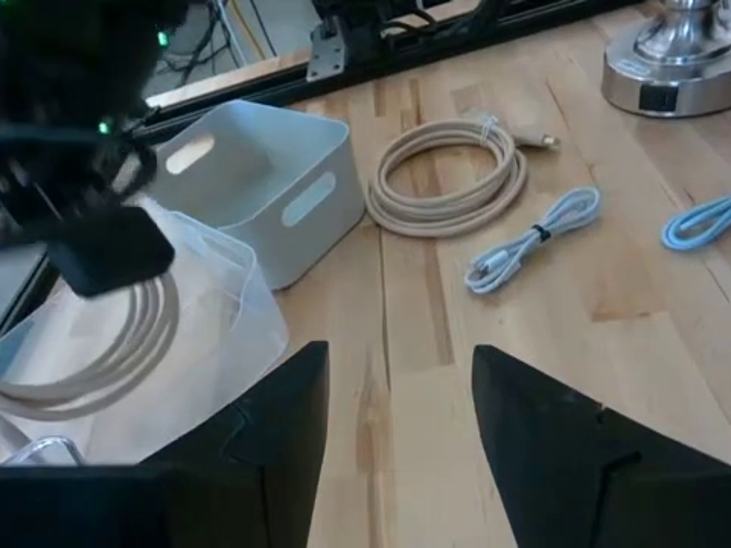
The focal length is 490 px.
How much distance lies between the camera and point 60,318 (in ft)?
1.532

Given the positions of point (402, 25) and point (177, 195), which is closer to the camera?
point (177, 195)

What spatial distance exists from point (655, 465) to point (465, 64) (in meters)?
0.608

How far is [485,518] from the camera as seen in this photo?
25.1cm

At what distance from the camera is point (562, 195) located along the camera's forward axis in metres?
0.394

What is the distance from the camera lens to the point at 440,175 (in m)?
0.456

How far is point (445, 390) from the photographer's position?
12.06 inches

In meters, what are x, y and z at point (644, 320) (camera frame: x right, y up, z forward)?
(0.169, -0.028, 0.301)

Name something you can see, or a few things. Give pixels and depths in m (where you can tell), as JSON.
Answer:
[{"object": "clear plastic bin", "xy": [223, 289]}, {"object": "coil", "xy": [49, 335], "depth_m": 0.454}]

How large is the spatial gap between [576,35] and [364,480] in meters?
0.546

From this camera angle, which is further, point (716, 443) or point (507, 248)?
point (507, 248)

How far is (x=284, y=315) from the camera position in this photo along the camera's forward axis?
1.272 feet

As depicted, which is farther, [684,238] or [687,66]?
[687,66]

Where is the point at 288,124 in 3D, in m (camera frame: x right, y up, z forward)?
(-0.073, 0.142, 0.468)

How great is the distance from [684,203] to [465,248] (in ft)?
0.515

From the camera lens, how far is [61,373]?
413 millimetres

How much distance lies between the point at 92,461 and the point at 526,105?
1.602 ft

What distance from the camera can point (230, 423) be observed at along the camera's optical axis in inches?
2.70
